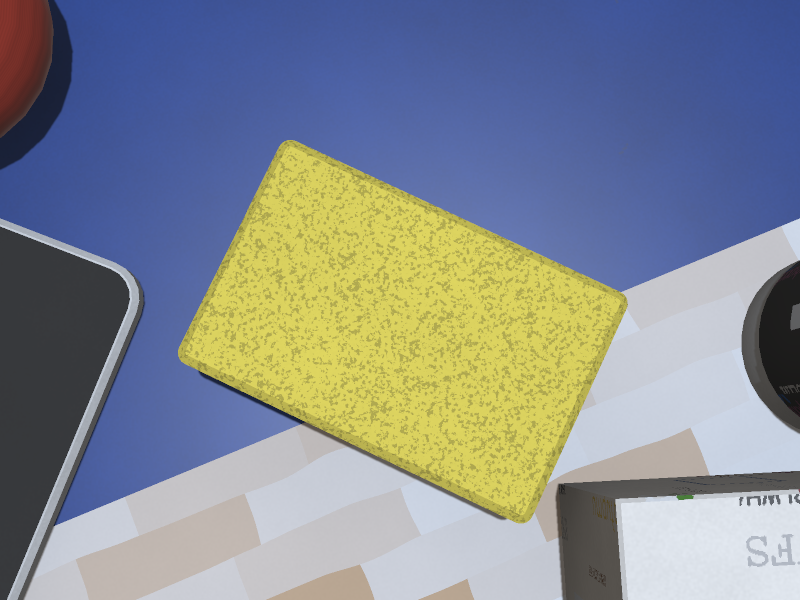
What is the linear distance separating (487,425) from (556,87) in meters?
0.10

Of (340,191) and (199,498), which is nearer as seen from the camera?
(340,191)

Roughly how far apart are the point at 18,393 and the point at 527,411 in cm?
12.8

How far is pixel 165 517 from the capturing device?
0.959ft

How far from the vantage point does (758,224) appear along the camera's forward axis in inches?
11.88

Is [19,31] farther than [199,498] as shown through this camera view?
No

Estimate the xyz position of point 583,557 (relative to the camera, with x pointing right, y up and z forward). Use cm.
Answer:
(4.1, -5.7, 25.7)

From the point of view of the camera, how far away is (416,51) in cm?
30.8

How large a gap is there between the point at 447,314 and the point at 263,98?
8.8 centimetres

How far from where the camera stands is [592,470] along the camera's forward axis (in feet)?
0.96

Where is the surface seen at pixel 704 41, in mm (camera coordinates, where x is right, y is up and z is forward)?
(81, 69, 308)

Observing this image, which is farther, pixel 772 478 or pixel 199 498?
pixel 199 498

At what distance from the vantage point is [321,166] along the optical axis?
10.30 inches

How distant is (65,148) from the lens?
1.000 feet

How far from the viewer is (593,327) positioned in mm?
257

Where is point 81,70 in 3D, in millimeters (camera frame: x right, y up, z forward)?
(-85, 61, 307)

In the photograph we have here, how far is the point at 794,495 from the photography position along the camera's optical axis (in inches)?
8.39

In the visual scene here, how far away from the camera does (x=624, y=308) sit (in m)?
0.26

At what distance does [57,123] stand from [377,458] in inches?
4.80

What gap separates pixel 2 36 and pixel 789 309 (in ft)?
0.62

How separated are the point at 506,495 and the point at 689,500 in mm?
50
